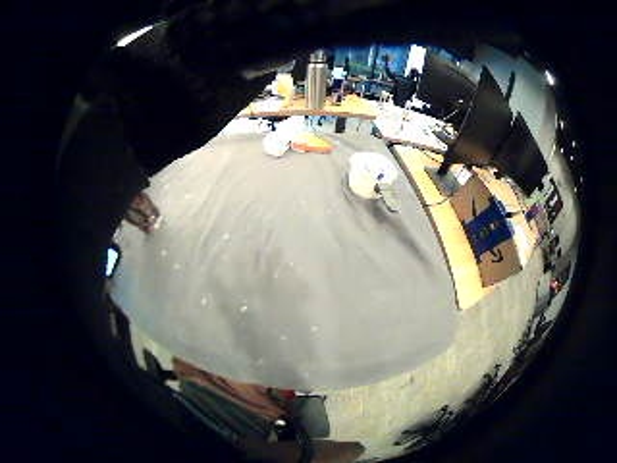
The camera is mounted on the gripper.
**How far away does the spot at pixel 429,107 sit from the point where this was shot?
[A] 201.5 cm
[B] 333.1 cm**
[A]

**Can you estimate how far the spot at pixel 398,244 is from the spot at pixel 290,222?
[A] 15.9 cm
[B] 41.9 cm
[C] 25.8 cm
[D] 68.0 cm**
[C]

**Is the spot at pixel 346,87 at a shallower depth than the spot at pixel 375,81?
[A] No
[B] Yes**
[B]

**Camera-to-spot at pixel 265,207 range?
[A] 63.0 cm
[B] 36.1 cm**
[B]

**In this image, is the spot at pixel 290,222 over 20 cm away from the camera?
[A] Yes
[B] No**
[A]

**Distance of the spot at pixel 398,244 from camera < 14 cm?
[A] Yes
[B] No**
[B]

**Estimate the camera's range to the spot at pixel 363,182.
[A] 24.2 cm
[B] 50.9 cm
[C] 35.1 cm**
[C]

